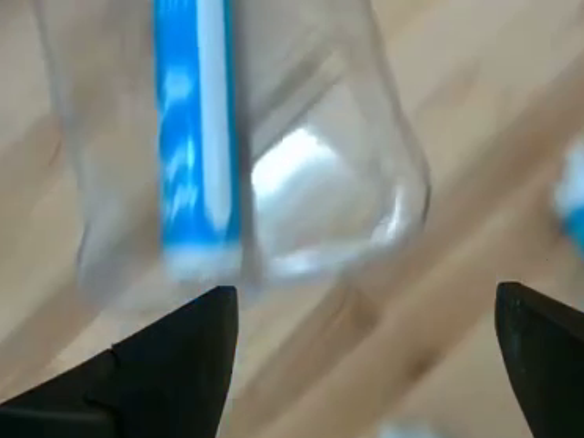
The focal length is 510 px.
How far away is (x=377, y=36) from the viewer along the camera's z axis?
0.336 meters

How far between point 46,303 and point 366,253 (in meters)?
0.222

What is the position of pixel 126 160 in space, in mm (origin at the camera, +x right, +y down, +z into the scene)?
(-112, -40, 355)

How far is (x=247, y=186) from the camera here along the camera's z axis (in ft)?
1.125

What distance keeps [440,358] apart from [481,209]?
0.100 metres

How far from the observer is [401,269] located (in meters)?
0.327

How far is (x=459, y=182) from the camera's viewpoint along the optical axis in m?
0.324

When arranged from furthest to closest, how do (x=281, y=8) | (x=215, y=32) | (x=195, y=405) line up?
1. (x=281, y=8)
2. (x=215, y=32)
3. (x=195, y=405)

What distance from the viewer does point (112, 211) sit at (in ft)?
1.164

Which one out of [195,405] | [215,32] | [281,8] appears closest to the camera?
[195,405]

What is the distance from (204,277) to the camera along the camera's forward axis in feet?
1.124

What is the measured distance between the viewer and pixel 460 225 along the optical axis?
32.3 cm

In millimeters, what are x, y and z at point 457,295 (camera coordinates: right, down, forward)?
(107, 50, 321)

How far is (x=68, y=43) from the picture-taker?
365 millimetres

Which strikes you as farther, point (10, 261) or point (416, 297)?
point (10, 261)

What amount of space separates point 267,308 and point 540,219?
186 millimetres

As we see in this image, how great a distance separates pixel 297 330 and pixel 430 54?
0.202m

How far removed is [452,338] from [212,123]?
0.200 meters

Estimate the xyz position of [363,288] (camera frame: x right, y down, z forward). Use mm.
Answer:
(47, 45, 330)

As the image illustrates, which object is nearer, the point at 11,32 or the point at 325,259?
the point at 325,259

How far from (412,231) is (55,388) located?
283mm

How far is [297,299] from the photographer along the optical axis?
0.335m
